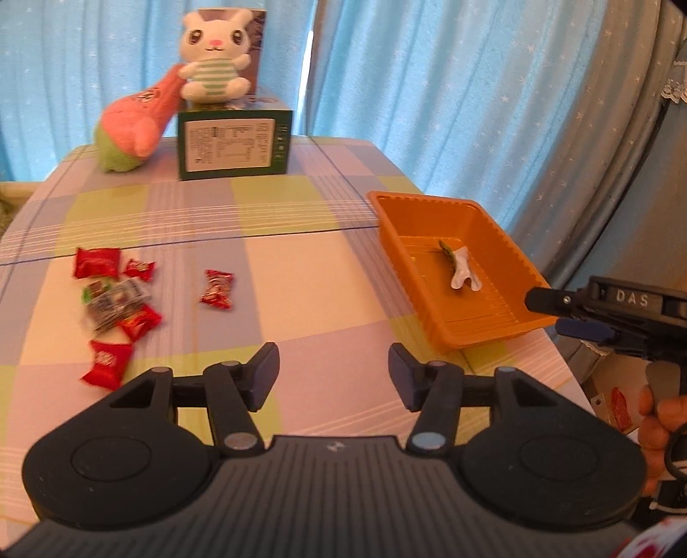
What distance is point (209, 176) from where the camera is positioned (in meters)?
0.526

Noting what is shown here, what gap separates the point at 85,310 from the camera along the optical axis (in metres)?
0.269

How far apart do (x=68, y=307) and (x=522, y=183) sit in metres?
1.198

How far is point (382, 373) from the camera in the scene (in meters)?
0.319

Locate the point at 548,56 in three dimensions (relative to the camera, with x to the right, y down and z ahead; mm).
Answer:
(644, -646, 638)

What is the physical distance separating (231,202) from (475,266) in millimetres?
403

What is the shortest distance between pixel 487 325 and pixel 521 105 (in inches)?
30.82

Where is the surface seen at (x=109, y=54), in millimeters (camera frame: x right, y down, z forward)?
(-622, -598, 562)

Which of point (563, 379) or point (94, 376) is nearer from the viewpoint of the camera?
point (94, 376)

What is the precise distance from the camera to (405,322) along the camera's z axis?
1.238ft

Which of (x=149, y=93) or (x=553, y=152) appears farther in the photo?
(x=553, y=152)

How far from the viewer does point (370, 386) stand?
305mm

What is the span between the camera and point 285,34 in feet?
1.963

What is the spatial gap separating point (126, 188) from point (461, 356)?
585mm

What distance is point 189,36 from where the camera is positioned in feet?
1.282

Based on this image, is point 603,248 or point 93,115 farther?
point 603,248

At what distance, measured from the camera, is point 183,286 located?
13.70 inches
